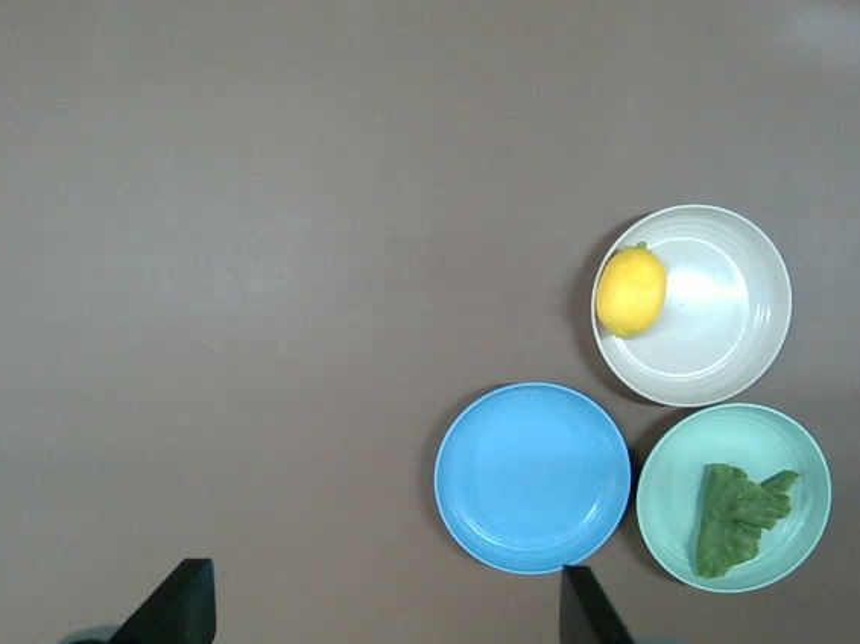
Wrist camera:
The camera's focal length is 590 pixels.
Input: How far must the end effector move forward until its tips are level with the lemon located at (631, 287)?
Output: 0.388 m
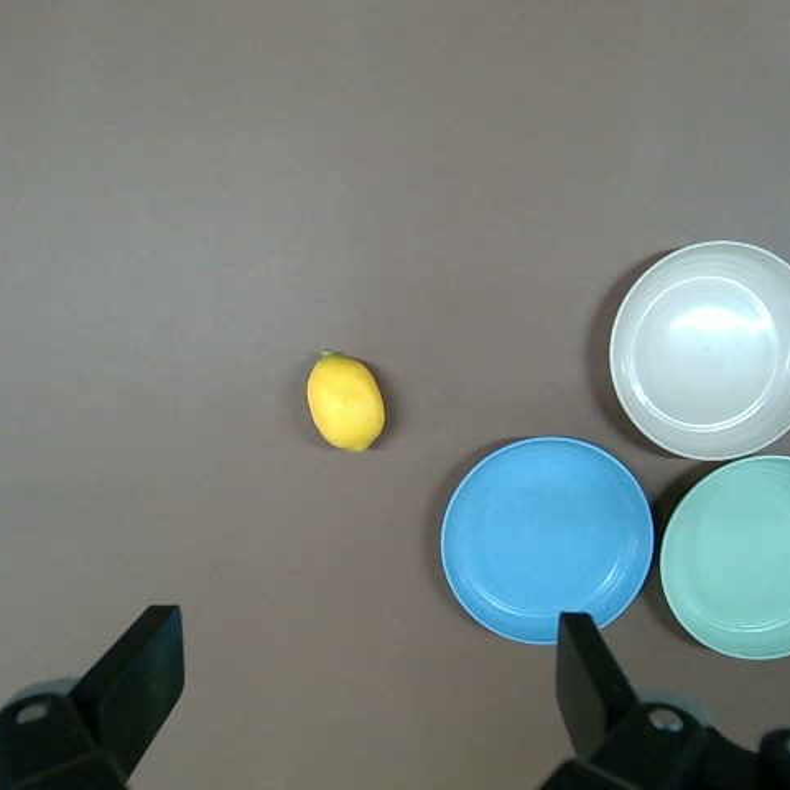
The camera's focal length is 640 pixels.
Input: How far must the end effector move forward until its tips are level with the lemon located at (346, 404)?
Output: 0.384 m
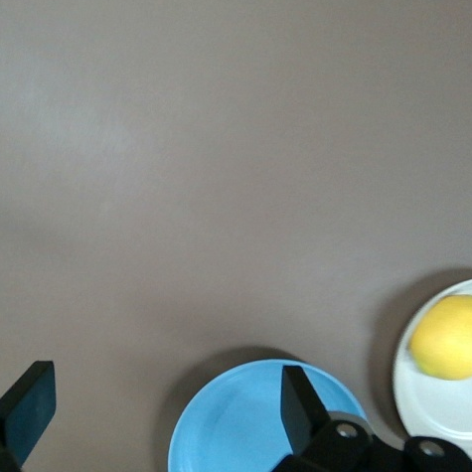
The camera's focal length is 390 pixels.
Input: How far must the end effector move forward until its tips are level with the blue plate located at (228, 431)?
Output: 0.203 m
